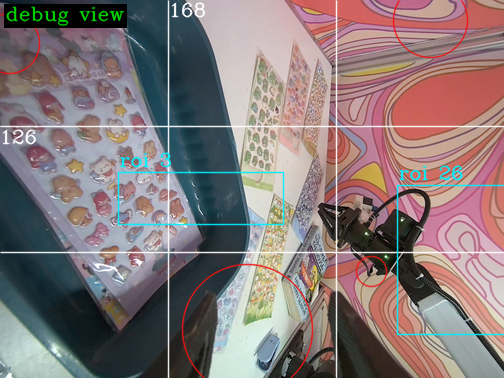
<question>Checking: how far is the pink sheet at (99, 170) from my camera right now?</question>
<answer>18.2 cm</answer>
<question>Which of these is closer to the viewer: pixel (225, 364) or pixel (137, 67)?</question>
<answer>pixel (137, 67)</answer>
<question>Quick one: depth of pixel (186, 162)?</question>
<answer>24.7 cm</answer>
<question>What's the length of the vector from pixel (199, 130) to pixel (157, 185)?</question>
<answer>6.6 cm</answer>
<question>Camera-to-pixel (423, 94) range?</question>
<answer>54.3 cm</answer>
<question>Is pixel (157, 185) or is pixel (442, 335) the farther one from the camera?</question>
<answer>pixel (442, 335)</answer>
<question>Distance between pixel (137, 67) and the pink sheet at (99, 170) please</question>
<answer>9.1 cm</answer>
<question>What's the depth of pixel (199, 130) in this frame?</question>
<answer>22.6 cm</answer>
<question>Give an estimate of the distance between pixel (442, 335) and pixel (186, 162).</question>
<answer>53.8 cm</answer>
